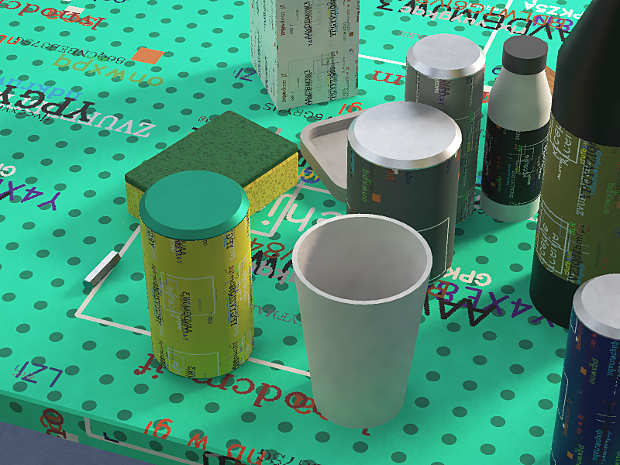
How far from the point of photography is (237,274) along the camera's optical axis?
2.902 ft

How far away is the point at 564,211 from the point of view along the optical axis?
35.88 inches

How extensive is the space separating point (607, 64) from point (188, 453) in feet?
1.12

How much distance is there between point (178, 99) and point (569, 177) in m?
0.39

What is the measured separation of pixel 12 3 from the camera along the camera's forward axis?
1292 millimetres

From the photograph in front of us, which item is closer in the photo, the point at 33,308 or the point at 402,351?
the point at 402,351

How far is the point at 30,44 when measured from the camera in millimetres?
1239

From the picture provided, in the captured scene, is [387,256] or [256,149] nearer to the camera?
[387,256]

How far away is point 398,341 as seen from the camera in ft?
2.78

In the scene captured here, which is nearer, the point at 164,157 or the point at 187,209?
the point at 187,209

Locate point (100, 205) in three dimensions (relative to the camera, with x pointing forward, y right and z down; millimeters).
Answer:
(1068, -153, -19)

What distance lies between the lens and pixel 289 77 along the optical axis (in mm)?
1144

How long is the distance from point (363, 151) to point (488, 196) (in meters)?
0.15

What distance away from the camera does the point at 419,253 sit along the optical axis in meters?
0.86

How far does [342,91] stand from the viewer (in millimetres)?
1168

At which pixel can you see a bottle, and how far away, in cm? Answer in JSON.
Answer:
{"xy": [516, 132], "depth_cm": 100.1}

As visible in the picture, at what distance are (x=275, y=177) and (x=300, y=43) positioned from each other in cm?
12.8

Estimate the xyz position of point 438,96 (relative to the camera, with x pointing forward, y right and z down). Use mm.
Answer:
(970, 85, -90)
